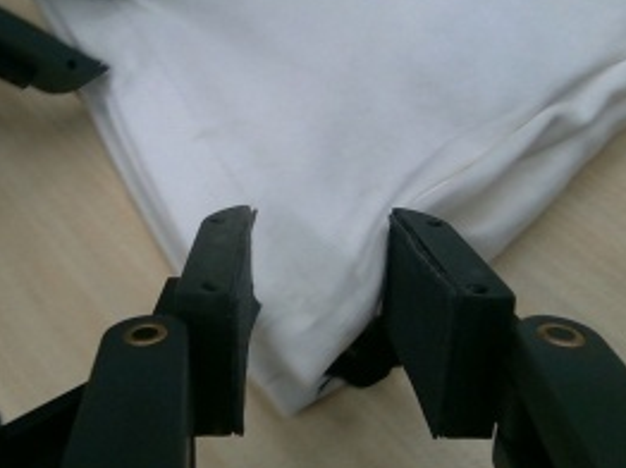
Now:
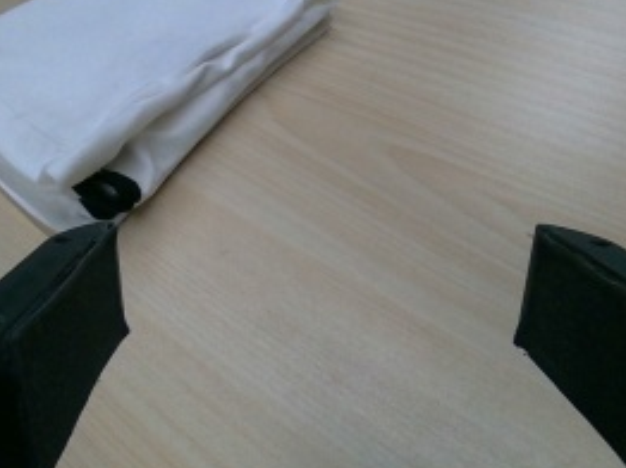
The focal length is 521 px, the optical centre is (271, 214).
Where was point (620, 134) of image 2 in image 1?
out of view
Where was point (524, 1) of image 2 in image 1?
out of view
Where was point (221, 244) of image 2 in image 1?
out of view
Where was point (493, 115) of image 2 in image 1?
out of view
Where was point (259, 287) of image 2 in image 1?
out of view
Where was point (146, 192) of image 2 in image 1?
hidden
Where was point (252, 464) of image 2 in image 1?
out of view
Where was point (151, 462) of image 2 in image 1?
out of view
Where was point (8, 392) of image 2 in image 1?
on the gripper
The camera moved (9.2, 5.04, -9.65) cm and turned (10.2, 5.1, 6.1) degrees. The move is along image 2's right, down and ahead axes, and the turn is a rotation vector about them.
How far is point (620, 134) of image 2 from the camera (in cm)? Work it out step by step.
Same point in image 1: out of view, so can't triangulate
Depth by eye ≈ 21.6 cm
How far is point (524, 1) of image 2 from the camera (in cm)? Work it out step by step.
Same point in image 1: out of view, so can't triangulate
Depth by eye ≈ 28.1 cm
